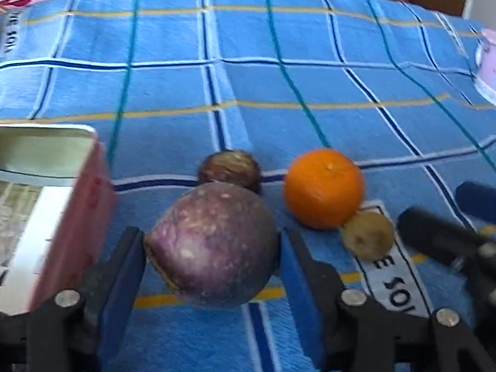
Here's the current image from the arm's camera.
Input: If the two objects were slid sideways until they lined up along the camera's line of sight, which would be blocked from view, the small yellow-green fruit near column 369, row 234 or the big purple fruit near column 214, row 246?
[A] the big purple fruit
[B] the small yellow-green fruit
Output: B
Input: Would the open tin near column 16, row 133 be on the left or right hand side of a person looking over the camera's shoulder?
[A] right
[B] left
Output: B
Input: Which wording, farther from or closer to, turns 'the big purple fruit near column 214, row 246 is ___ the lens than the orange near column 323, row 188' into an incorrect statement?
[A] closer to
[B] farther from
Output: B
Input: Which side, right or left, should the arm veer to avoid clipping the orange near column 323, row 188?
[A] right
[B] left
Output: B
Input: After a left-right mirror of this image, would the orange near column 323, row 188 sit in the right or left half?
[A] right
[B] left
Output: B
